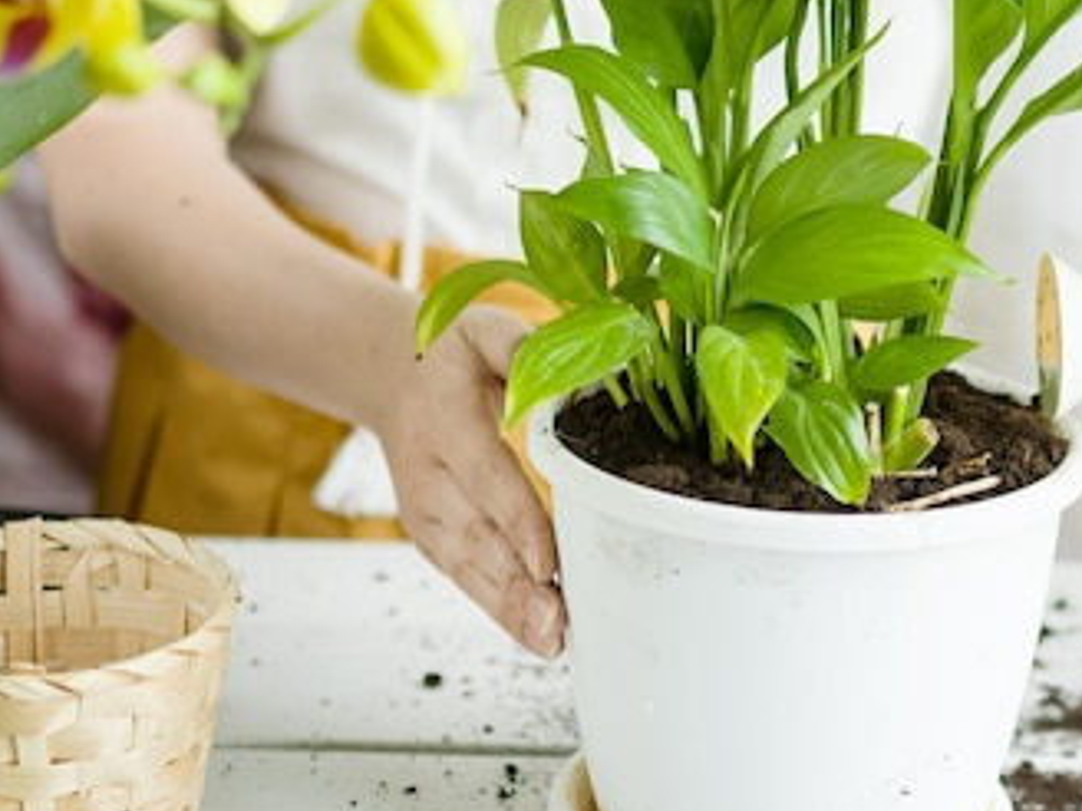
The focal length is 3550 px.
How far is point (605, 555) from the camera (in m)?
1.209
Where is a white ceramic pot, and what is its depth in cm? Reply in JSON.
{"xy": [799, 674], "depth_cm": 119.0}
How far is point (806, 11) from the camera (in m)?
1.215
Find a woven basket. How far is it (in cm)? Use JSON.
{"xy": [64, 693], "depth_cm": 117.5}
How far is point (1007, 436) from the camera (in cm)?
126.2
